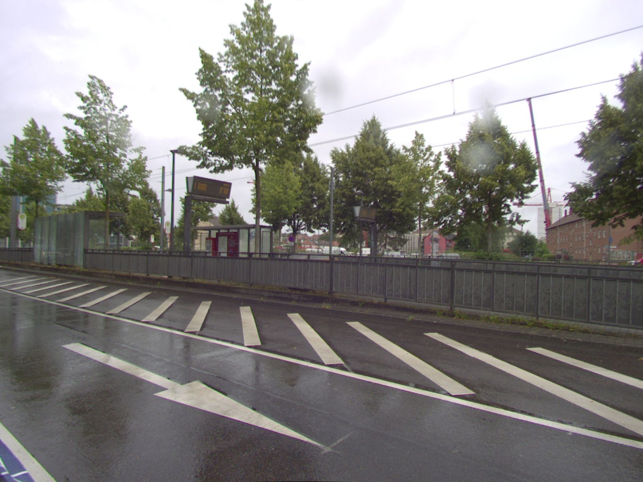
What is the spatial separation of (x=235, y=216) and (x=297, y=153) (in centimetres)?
3789

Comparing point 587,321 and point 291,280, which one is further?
point 291,280

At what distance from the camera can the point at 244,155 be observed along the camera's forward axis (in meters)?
10.6

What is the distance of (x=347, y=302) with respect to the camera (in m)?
8.90

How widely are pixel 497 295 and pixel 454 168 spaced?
965 inches

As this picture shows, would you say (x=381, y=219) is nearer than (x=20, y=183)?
No

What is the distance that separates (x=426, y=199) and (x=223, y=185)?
34.2ft

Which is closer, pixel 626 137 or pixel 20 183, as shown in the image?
pixel 20 183

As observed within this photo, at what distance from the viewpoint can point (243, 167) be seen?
12617 mm

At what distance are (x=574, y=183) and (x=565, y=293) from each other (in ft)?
82.2

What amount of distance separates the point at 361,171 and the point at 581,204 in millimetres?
15438

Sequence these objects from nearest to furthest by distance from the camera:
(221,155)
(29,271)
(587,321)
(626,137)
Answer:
(587,321), (221,155), (29,271), (626,137)

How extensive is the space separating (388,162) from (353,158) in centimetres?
316

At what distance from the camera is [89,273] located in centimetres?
1749

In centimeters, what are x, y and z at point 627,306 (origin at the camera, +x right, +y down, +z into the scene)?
(450, 93, 612)

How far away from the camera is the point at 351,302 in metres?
8.86

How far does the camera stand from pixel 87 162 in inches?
656

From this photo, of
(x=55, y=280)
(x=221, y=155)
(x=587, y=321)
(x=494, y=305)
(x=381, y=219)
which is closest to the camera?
(x=587, y=321)

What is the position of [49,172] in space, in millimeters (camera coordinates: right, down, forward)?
(-16739, -4075, 23993)

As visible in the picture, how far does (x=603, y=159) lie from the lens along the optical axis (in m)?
25.2

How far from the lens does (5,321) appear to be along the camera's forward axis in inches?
311

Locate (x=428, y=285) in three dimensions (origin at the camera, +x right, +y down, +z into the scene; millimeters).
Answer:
(2088, 847, 7976)

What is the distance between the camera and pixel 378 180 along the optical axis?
3250 cm
